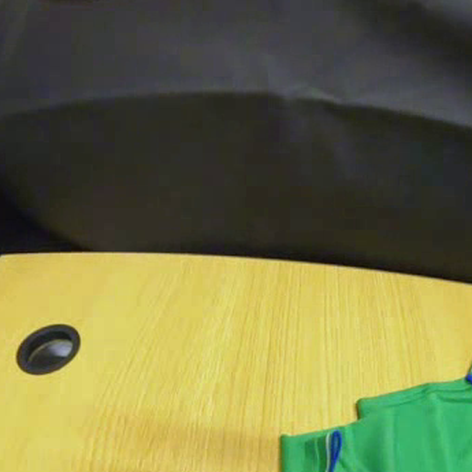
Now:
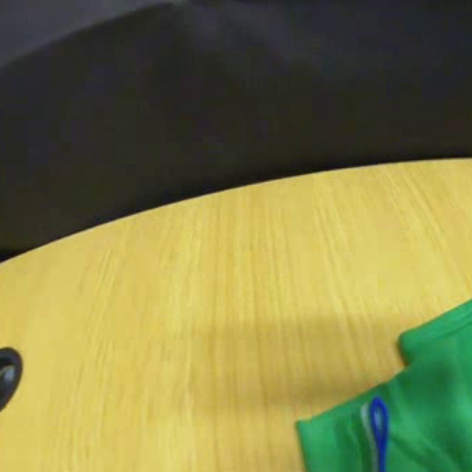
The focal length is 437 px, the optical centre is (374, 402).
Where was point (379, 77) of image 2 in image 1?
[402, 207]
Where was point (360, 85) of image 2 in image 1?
[387, 210]
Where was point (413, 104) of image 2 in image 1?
[419, 232]
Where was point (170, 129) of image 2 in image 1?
[244, 203]
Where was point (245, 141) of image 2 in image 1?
[293, 229]
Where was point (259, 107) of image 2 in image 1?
[312, 208]
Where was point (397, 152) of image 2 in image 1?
[395, 264]
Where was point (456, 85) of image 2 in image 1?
[454, 224]
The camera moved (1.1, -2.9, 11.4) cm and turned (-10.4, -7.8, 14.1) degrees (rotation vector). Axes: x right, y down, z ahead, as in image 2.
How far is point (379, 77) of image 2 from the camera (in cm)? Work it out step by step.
Match in image 1: (402, 207)
Lens distortion: too large to triangulate
Depth ≈ 22.7 cm
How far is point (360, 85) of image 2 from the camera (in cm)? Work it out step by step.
Match in image 1: (387, 210)
Lens distortion: too large to triangulate
Depth ≈ 23.2 cm
